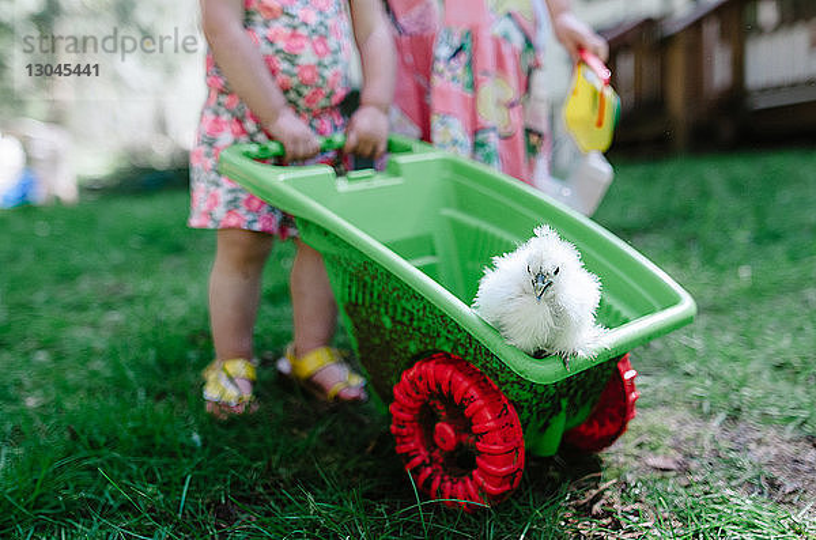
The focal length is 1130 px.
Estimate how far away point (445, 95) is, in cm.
164.8
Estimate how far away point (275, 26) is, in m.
1.54
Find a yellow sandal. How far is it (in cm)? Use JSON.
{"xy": [316, 366], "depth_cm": 162.7}
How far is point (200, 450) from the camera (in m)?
1.45
